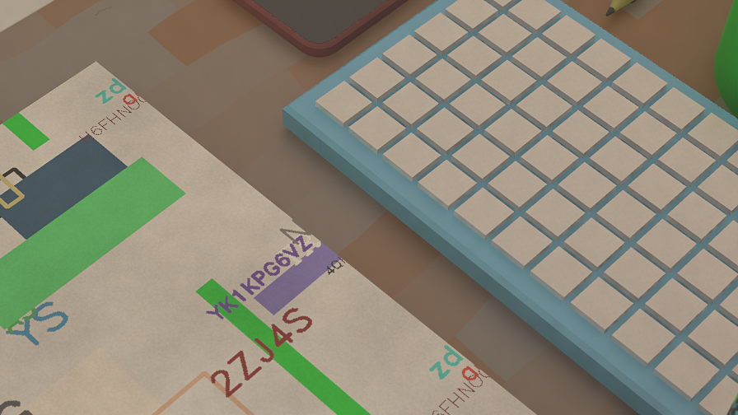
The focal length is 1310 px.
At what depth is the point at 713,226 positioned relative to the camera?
492 millimetres

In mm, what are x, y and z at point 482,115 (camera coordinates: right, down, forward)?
(45, -37, 523)

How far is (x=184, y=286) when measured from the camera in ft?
1.54

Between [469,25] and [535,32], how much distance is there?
0.092ft

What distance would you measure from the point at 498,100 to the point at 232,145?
10.9 centimetres

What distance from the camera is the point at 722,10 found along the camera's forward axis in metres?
0.59

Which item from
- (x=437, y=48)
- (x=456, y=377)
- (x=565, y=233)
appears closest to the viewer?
(x=456, y=377)

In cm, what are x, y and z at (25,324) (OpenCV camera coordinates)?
(-12.0, 4.1, 45.7)

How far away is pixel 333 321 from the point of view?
0.46m

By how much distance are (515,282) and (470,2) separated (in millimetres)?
142

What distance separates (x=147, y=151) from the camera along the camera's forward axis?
506 mm

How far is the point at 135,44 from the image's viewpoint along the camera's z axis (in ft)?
1.85

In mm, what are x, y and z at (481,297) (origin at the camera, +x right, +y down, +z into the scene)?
(42, 34, 491)

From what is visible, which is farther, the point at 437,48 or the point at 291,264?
the point at 437,48

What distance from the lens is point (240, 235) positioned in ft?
1.58

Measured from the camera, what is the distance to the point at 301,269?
474 mm

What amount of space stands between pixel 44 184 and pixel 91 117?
0.118ft

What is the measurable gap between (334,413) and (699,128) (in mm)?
193

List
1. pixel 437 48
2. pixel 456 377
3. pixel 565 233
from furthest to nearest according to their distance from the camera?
pixel 437 48 → pixel 565 233 → pixel 456 377

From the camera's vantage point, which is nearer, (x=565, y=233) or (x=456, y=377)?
(x=456, y=377)

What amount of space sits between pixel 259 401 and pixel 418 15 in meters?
0.20

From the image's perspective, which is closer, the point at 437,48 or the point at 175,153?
the point at 175,153

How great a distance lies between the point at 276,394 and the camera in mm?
443
